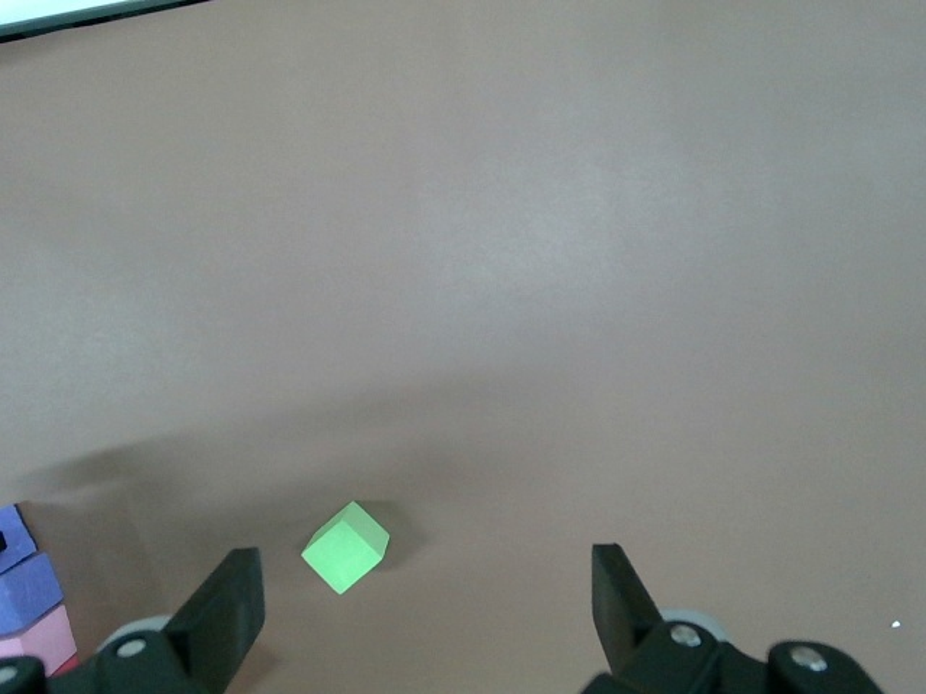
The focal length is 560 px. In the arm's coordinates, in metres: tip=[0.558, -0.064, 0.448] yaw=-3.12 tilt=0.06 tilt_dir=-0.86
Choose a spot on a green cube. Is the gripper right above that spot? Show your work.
Green cube: pixel (345, 547)
Spot straight below the gripper: (467, 373)
Offset right in the picture ≈ -0.127 m
Offset up in the picture ≈ -0.169 m
Picture right, in the arm's axes = (cos(yaw), sin(yaw)) = (cos(-3.12), sin(-3.12)) = (-1.000, -0.022)
Picture up, in the arm's axes = (-sin(yaw), cos(yaw)) = (0.022, -1.000)
Move = offset right × picture right + offset up × picture up = -0.127 × (-1.000, -0.022) + (-0.169) × (0.022, -1.000) = (0.123, 0.172) m
Target = tip + move = (0.558, -0.064) + (0.123, 0.172) = (0.681, 0.108) m
Distance to move = √(0.123² + 0.172²) = 0.211 m
Lined up (within 0.02 m)? 0.211 ≥ 0.02, so no
